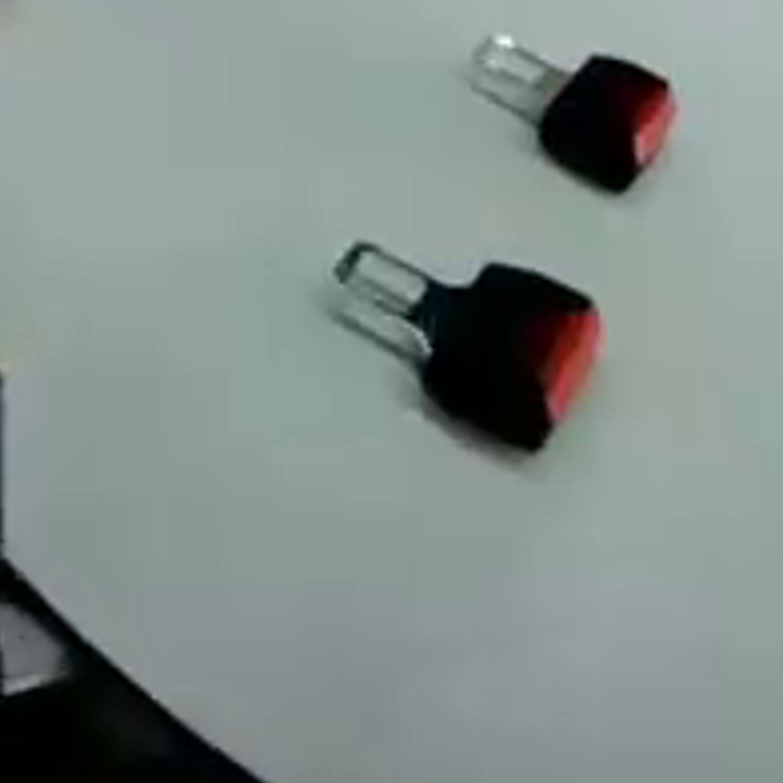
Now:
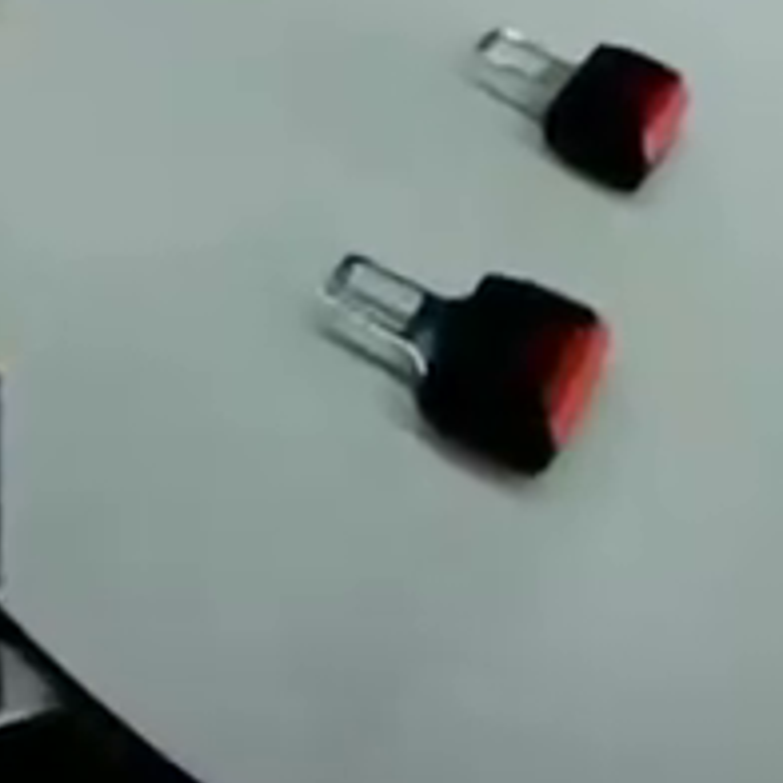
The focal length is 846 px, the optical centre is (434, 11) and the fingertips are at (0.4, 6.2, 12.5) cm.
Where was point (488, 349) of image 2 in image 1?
[488, 335]
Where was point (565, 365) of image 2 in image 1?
[559, 350]
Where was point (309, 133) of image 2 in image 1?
[317, 133]
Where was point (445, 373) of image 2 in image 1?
[448, 356]
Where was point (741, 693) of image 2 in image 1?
[732, 670]
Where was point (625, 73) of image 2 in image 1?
[616, 81]
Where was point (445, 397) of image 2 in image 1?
[449, 379]
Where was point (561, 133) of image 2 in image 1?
[555, 137]
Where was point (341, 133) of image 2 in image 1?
[347, 133]
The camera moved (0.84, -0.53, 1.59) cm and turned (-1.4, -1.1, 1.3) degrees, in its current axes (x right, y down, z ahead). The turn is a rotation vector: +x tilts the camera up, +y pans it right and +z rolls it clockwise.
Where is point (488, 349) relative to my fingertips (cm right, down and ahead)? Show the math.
Same point in image 1: (488, 335)
Lens distortion: large, but it has little effect on this depth
With the camera's turn undone = (488, 335) rotated by (1.4, 1.1, -1.3) degrees = (511, 310)
Parallax in y = 310 - 349 = -39 px
Pixels from centre = 310 - 11 = 299 px
Depth = (focal length * move down - pixels from centre * move ahead) / parallax = (846 * (-0.53) - 299 * 1.59) / (-39) = (-448.38 - 475.41) / (-39) = -923.79 / (-39) = 23.7 cm
Right of the camera ≈ 1.6 cm
Down from the camera ≈ 10.1 cm
From the fingertips = (right, down, depth) - fingertips = (1.6, 10.1, 23.7) - (0.4, 6.2, 12.5) = (1.2, 3.9, 11.2) cm
Between the fingers? no
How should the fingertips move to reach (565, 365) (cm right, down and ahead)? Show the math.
Same point in image 1: (559, 350)
Lens distortion: large, but it has little effect on this depth
With the camera's turn undone = (559, 350) rotated by (1.4, 1.1, -1.3) degrees = (582, 324)
Parallax in y = 324 - 365 = -41 px
Pixels from centre = 324 - 11 = 313 px
Depth = (focal length * move down - pixels from centre * move ahead) / parallax = (846 * (-0.53) - 313 * 1.59) / (-41) = (-448.38 - 497.67) / (-41) = -946.05 / (-41) = 23.1 cm
Right of the camera ≈ 3.8 cm
Down from the camera ≈ 10.4 cm
From the fingertips = (right, down, depth) - fingertips = (3.8, 10.4, 23.1) - (0.4, 6.2, 12.5) = (3.4, 4.2, 10.6) cm
Between the fingers? no
